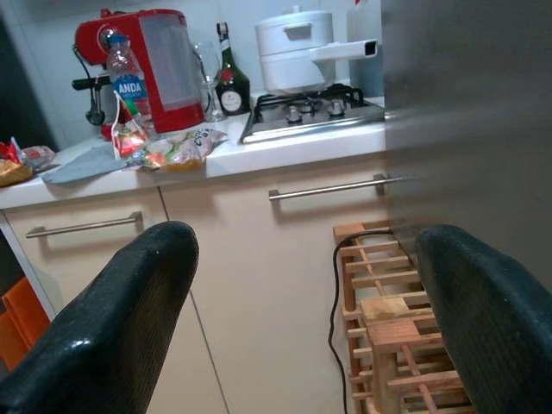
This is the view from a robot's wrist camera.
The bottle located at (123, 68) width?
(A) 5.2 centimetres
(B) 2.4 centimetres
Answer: (A) 5.2 centimetres
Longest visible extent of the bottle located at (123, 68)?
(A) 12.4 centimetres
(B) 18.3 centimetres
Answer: (B) 18.3 centimetres
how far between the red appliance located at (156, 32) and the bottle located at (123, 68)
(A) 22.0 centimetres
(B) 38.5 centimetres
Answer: (A) 22.0 centimetres
